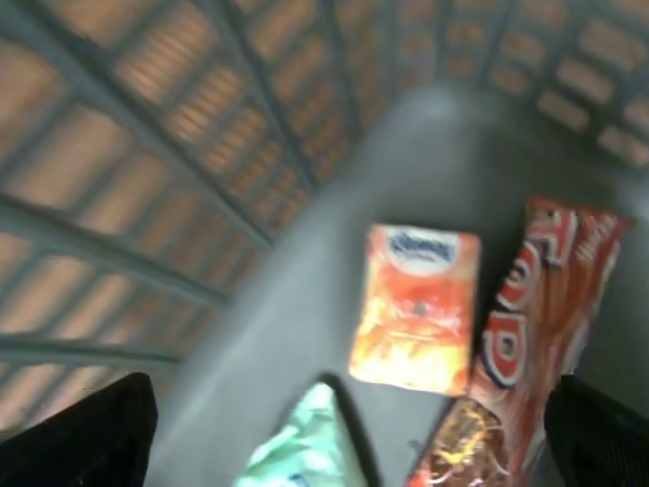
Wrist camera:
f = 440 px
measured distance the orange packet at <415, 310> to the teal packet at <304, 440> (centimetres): 7.4
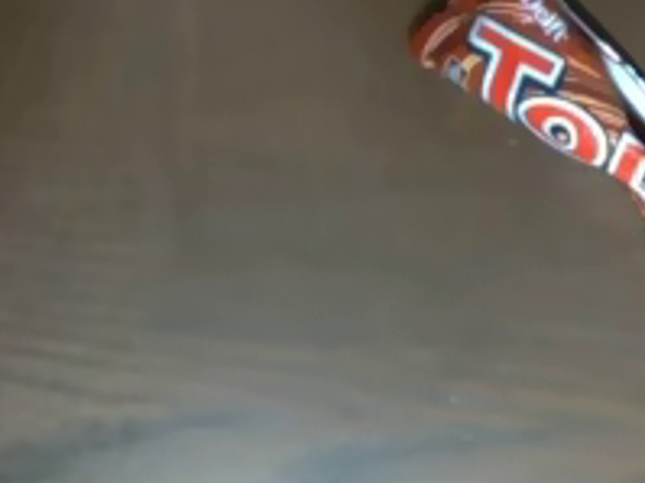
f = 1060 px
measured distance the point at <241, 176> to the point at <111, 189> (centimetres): 4.2
